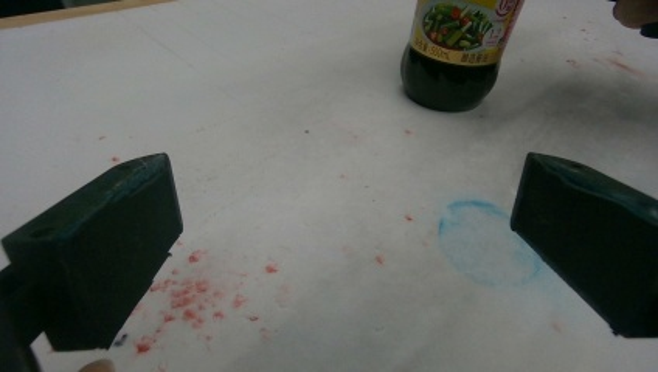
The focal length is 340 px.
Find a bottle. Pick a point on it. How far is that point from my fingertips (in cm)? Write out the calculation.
Where the fingertips would meet: pixel (344, 171), depth ≈ 10.8 cm
Bottle: pixel (453, 53), depth ≈ 20.3 cm
Ahead = object depth − fingertip depth = 20.3 − 10.8 = 9.5 cm
Right of the fingertips ≈ 7.1 cm
Down from the fingertips ≈ -7.6 cm
Straight-line distance = √(ahead² + right² + down²) = √(9.5² + 7.1² + (-7.6)²) = 14.1 cm
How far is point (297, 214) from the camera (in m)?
0.163
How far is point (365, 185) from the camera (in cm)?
17.9
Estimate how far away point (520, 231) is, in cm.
8.6
